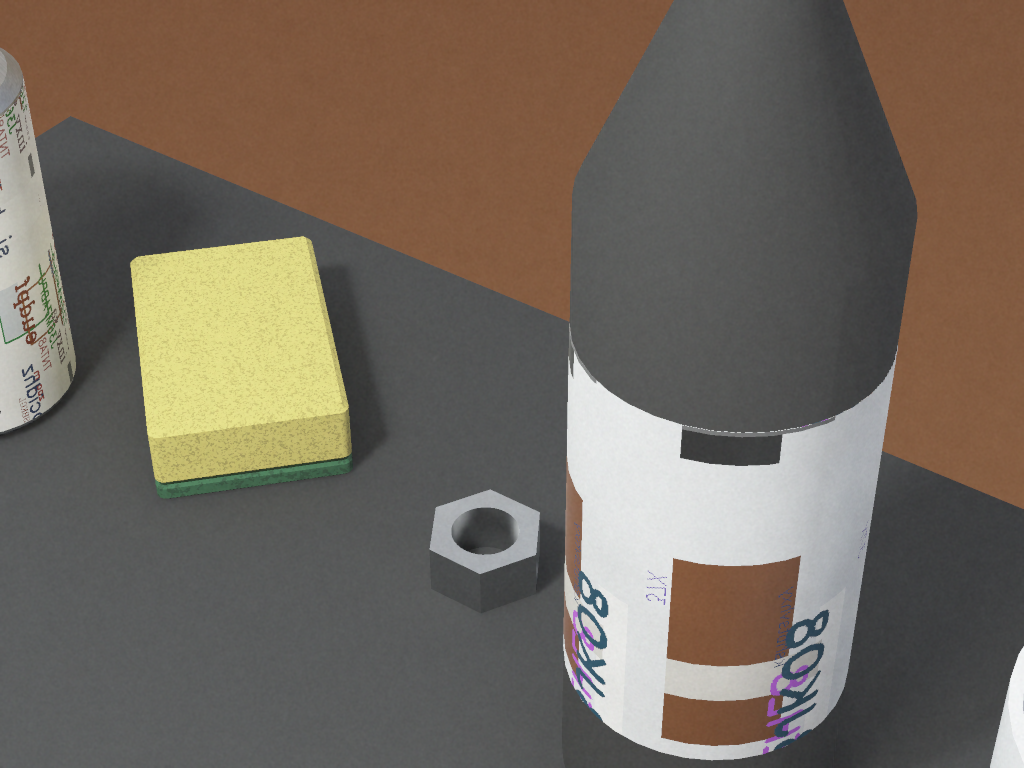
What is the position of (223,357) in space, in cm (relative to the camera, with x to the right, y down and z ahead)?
(-9.4, -0.9, 64.5)

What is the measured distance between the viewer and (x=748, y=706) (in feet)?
1.605

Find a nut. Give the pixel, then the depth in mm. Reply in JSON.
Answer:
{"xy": [490, 571], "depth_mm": 586}

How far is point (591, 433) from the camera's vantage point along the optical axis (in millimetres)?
457

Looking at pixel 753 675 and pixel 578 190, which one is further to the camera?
pixel 753 675

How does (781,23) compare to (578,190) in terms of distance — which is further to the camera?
(578,190)

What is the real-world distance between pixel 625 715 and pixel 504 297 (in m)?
0.246

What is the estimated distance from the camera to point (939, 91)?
248.2 cm

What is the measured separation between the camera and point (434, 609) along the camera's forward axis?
597mm

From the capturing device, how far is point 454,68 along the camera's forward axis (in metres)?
2.530

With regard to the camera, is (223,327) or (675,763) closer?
(675,763)

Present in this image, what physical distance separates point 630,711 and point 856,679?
0.338 ft

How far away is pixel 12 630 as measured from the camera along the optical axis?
0.591m

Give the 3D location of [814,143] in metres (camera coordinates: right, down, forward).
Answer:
(0.061, -0.049, 0.401)

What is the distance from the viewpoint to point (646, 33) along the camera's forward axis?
2.597m

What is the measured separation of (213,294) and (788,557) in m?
0.279

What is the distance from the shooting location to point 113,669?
57.9cm

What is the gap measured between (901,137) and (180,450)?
1.897m
